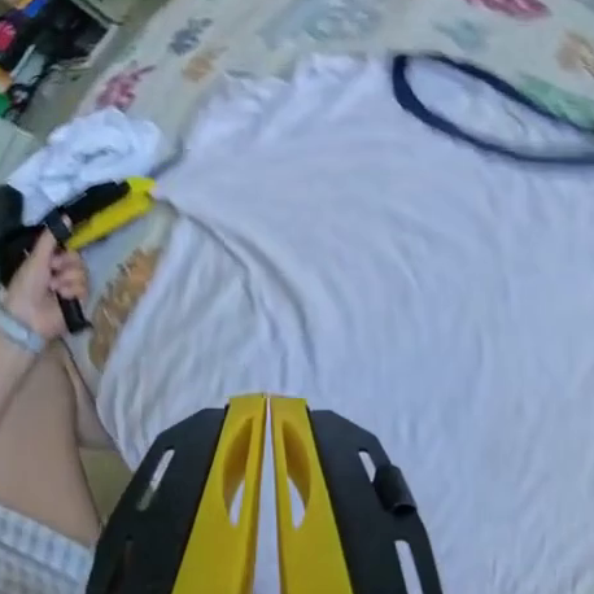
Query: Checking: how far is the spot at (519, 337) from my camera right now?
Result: 249 millimetres
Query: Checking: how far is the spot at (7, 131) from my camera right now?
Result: 1553 millimetres
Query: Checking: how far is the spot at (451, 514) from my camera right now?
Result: 228 millimetres
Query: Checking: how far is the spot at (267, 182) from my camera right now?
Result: 369 millimetres
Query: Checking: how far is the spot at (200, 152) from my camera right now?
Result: 419 millimetres
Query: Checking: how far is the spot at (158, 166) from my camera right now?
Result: 444 millimetres
